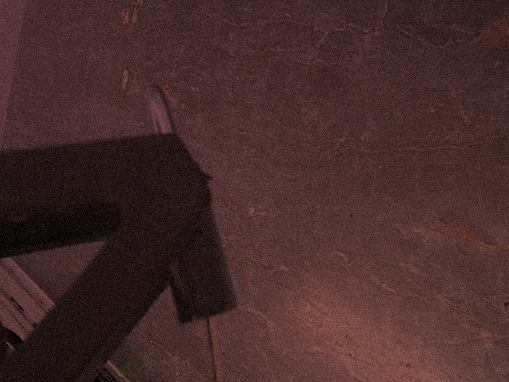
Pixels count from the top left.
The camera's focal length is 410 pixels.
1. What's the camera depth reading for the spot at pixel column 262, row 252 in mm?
292 mm
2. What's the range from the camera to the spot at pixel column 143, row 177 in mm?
72 mm
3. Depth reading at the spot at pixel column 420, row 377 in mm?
244 mm
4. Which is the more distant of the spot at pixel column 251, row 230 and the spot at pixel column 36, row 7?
the spot at pixel column 36, row 7
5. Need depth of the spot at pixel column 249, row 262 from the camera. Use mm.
298 mm
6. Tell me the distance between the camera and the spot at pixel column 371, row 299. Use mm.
256 mm
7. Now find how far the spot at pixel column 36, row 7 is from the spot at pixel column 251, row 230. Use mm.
318 mm
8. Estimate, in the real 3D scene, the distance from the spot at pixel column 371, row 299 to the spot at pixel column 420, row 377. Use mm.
50 mm
